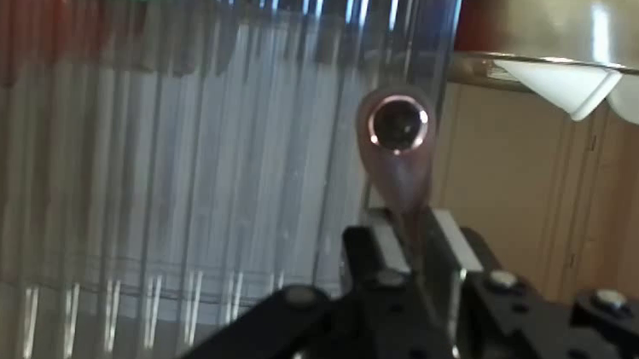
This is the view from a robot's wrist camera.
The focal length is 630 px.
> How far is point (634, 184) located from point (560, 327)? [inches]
About 15.3 inches.
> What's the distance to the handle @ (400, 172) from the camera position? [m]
Looks like 0.168 meters.
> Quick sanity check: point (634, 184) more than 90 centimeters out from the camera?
no
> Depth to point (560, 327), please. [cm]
10.9 centimeters.
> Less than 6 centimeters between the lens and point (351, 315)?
no
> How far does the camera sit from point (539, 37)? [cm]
Depth: 29.5 centimeters.
